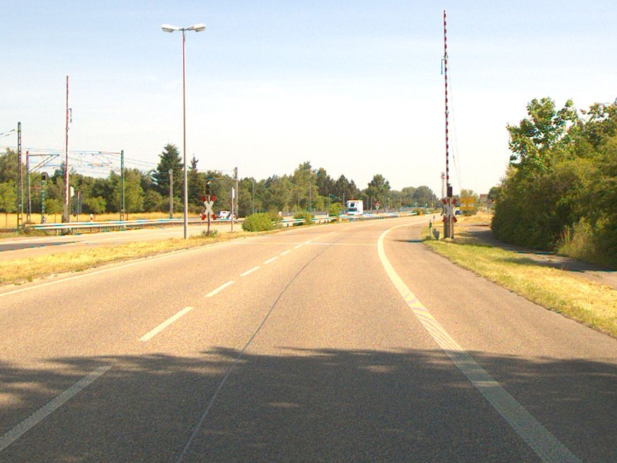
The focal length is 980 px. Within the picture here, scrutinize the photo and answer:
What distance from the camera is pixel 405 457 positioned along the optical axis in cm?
617

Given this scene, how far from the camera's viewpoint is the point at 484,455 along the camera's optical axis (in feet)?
20.3

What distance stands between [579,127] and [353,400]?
160 feet

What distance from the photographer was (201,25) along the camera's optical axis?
157 ft

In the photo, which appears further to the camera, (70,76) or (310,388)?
(70,76)

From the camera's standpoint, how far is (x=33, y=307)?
50.2 feet

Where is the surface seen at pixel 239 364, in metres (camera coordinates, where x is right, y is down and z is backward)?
(-0.68, 1.26, -9.78)

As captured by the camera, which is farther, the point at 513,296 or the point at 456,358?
the point at 513,296

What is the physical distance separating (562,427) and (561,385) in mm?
1817

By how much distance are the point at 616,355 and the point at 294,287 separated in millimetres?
9434

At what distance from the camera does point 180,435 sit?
6.75m

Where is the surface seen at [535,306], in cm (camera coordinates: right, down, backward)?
(376, 117, -1614)

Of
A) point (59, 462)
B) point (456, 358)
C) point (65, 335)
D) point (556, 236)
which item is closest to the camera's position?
point (59, 462)

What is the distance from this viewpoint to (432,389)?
8.45 meters

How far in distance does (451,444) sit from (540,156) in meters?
43.9

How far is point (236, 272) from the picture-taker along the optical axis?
23863 millimetres

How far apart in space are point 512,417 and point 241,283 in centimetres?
1352

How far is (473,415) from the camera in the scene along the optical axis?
7.45 meters

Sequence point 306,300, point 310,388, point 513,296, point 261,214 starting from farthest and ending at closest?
point 261,214, point 513,296, point 306,300, point 310,388

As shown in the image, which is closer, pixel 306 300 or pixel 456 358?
pixel 456 358

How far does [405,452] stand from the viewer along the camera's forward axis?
20.5ft

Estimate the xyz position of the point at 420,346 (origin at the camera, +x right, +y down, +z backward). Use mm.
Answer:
(1265, 1245, -11096)

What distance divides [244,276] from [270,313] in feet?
26.7
